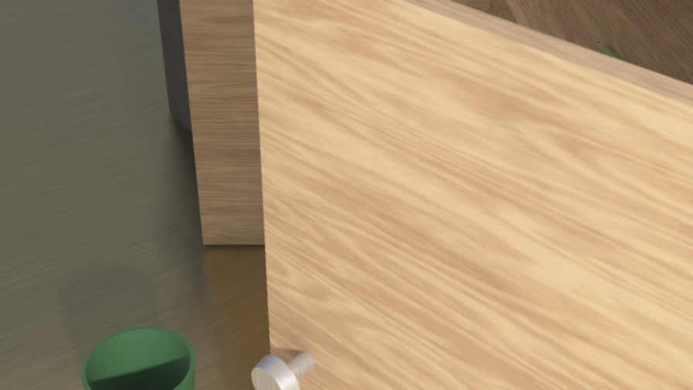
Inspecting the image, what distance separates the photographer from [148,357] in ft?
2.059

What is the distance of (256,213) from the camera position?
33.55 inches

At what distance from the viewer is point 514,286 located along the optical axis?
33.5cm

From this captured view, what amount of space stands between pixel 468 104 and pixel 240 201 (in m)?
0.550

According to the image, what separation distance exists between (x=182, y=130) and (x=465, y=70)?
78.1 cm

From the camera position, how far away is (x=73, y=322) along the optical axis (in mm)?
784

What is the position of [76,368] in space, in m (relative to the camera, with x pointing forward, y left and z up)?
(0.739, 0.221, -0.142)

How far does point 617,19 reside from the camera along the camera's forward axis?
637mm

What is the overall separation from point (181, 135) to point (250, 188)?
0.785 feet

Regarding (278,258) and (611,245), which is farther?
(278,258)

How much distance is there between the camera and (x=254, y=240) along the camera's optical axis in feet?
2.855

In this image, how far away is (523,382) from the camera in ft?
1.161

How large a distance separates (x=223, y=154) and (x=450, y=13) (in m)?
0.527

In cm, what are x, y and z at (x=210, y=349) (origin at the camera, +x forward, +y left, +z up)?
(75.9, 11.4, -12.9)

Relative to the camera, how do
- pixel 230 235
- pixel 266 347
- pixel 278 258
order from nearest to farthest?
1. pixel 278 258
2. pixel 266 347
3. pixel 230 235

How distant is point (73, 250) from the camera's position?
0.867 metres

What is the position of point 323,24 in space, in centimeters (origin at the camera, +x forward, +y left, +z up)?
(34.9, 0.9, 6.6)

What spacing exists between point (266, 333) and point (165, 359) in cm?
15.9

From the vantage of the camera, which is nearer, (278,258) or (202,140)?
(278,258)

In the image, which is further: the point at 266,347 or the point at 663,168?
the point at 266,347

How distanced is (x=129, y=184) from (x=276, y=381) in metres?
0.569

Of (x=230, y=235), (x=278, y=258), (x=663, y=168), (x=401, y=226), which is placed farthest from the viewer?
(x=230, y=235)

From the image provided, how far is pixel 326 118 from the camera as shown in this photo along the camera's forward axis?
1.217ft
